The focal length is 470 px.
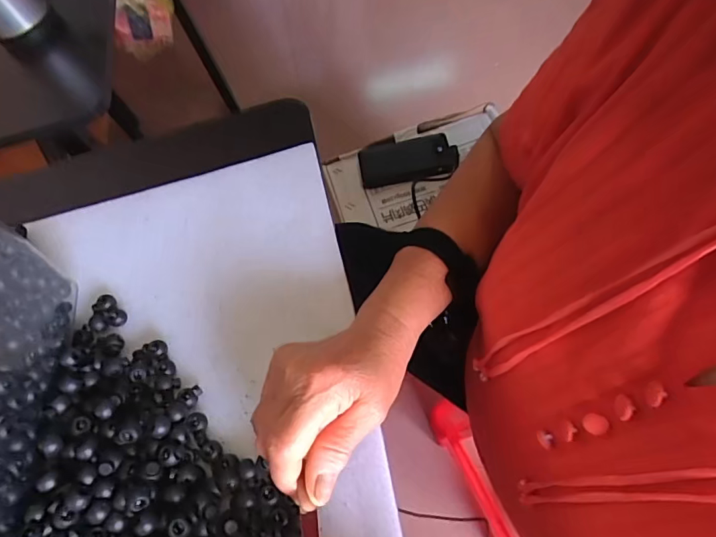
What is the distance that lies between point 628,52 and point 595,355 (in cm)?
15.1

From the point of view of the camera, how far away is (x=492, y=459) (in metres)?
0.376

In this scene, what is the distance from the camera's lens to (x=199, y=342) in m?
0.393

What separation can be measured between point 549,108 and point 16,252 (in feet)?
1.274

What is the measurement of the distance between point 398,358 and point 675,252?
0.565ft

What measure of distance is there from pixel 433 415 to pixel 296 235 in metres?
0.712

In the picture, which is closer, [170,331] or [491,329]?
[491,329]

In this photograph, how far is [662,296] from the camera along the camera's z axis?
21.3cm

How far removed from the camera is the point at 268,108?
515mm

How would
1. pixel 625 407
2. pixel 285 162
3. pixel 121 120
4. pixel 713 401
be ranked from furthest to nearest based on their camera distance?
pixel 121 120 > pixel 285 162 > pixel 625 407 > pixel 713 401

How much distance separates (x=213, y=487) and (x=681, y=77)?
364mm

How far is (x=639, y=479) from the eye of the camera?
0.756 ft

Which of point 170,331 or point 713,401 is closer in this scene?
point 713,401

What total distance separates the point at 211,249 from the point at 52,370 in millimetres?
158

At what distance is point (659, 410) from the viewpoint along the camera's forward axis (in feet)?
0.721

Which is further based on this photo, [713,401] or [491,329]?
[491,329]

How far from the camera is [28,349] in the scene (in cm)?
34.6

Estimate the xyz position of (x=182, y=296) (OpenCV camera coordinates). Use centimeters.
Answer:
(-15.6, 2.5, 41.6)

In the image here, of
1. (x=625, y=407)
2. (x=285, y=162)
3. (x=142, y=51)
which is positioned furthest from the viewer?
(x=142, y=51)

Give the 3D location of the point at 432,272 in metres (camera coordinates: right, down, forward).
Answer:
(0.058, 0.003, 0.361)

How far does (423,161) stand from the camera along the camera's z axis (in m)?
0.796

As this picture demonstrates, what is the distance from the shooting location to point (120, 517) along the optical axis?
31.3cm

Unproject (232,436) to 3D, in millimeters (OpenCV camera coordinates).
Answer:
(-95, 127, 354)
